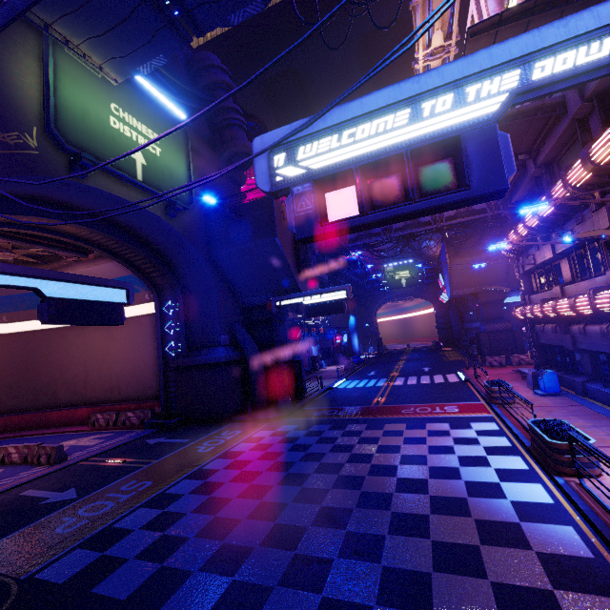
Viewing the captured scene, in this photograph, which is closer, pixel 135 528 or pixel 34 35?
pixel 135 528

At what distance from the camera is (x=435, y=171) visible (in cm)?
357

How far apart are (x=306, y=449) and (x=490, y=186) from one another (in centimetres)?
1186

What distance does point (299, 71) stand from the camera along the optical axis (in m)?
73.1

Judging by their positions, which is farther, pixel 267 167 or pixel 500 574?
pixel 500 574

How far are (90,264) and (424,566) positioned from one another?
23.9 m

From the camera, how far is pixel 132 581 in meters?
6.19

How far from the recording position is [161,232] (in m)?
17.9

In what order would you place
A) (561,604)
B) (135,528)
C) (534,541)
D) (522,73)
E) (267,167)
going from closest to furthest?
1. (522,73)
2. (267,167)
3. (561,604)
4. (534,541)
5. (135,528)

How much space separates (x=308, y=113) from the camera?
77938 millimetres

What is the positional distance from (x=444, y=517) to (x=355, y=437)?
21.0 feet

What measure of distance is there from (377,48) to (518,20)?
76161 mm

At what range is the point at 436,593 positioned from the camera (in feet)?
16.8

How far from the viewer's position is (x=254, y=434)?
51.1 feet

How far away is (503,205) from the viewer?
21.1m

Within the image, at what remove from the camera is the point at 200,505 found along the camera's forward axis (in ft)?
29.3

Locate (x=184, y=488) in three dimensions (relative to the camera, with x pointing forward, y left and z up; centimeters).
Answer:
(1021, 404, -614)

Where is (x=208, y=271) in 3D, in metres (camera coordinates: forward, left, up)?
(19.98, 6.34, 2.22)

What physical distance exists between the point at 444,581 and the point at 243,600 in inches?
140

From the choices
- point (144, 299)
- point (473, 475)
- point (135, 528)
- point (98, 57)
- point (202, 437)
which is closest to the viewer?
point (135, 528)

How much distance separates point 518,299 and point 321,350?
137 ft

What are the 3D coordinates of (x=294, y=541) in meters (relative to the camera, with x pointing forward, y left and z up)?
(6.84, 0.25, -5.31)

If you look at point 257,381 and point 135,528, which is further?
point 257,381
